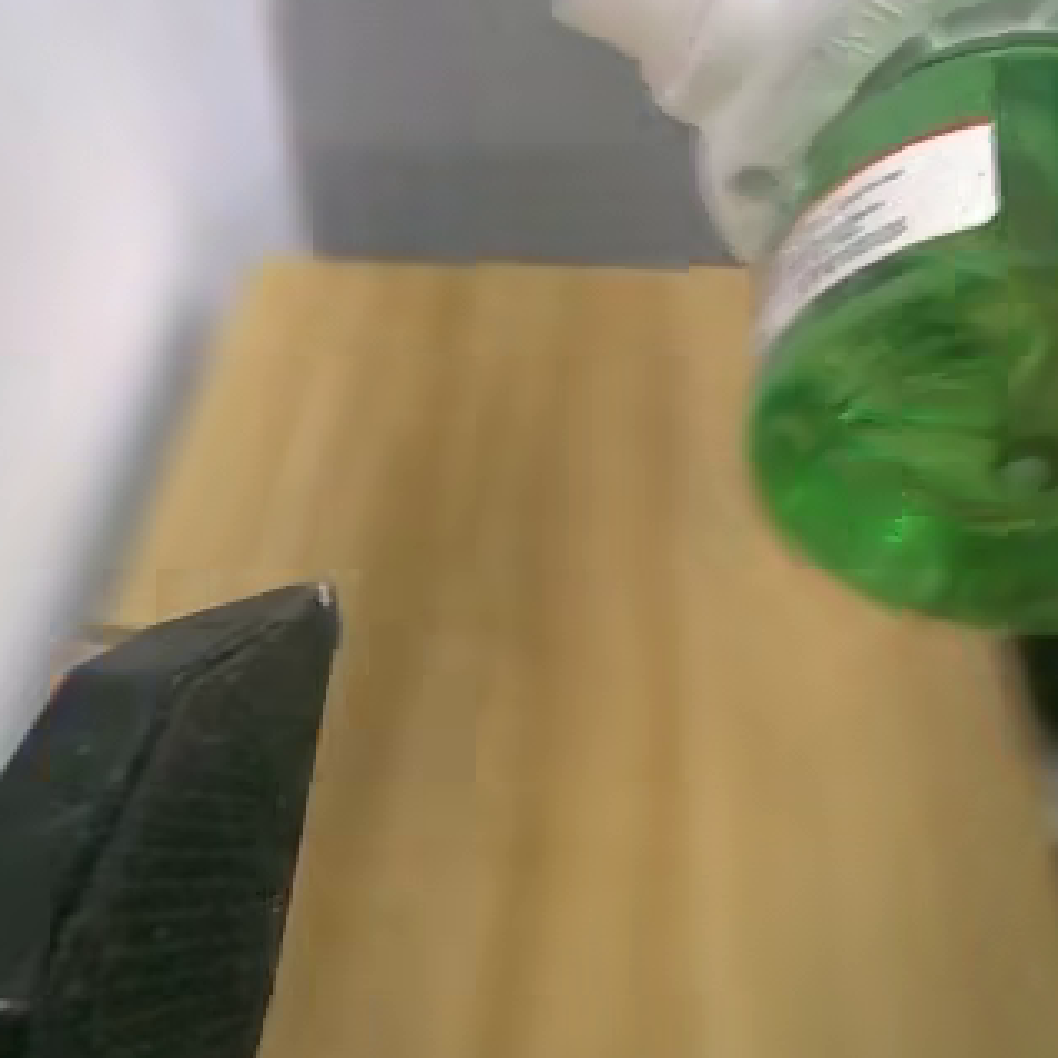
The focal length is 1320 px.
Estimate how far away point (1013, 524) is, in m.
0.116
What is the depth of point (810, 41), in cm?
11.4
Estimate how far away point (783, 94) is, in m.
0.118
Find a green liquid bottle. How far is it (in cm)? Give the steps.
Location: (1046, 407)
Edges: (1043, 38), (1043, 630)
Span in the image = 630 - 38 = 592 px
Real span ~ 5.2 cm
Depth = focal length * real span / span in the image = 1320 * 5.2 / 592 = 11.6 cm
